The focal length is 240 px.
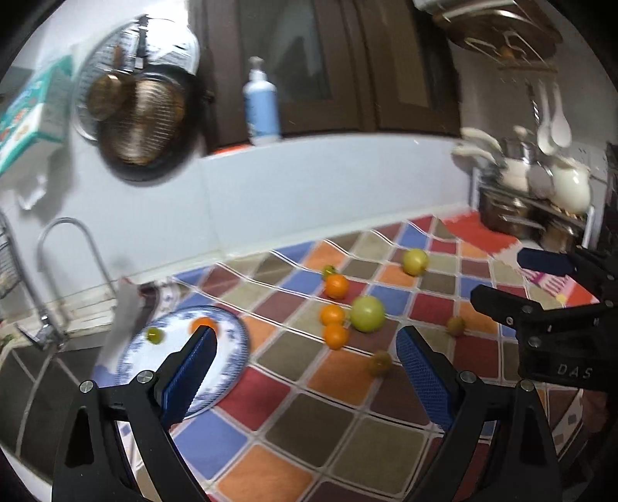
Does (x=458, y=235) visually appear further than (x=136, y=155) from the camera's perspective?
Yes

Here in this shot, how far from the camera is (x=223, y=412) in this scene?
0.677ft

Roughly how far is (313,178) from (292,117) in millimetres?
150

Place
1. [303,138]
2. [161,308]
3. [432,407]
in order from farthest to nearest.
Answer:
1. [303,138]
2. [161,308]
3. [432,407]

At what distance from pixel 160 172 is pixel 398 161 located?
48.9 centimetres

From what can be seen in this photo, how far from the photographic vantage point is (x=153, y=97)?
0.819 ft

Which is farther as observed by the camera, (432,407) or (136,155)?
(136,155)

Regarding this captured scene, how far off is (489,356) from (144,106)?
609 mm

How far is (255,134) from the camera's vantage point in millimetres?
388

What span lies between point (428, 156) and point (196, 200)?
0.538 meters

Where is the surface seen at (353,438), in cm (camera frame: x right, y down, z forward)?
(4.3, 16.2, 17.1)

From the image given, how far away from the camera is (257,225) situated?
17.76 inches

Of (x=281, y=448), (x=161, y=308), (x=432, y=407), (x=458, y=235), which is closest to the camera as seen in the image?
(x=432, y=407)

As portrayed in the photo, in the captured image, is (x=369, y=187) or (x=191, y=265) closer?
(x=191, y=265)

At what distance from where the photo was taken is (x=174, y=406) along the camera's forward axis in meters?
0.061

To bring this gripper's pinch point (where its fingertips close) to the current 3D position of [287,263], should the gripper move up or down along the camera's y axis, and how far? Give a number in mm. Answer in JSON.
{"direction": "up", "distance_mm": 32}

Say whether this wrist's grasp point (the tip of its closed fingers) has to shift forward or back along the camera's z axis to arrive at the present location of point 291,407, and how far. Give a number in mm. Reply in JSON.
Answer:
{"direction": "forward", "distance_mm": 81}

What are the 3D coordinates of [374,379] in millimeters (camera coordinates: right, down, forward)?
(74, 127, 228)

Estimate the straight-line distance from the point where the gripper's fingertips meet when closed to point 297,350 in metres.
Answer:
0.170

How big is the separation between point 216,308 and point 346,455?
28.5cm

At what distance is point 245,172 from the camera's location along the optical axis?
1.311ft

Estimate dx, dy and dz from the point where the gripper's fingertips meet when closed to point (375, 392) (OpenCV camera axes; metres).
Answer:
(0.072, 0.101, 0.083)

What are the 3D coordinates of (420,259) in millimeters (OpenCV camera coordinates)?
(194, -5, 370)

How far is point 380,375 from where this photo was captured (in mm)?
227

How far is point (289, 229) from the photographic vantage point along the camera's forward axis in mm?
475

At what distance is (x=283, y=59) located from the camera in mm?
376

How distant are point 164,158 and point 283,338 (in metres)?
0.344
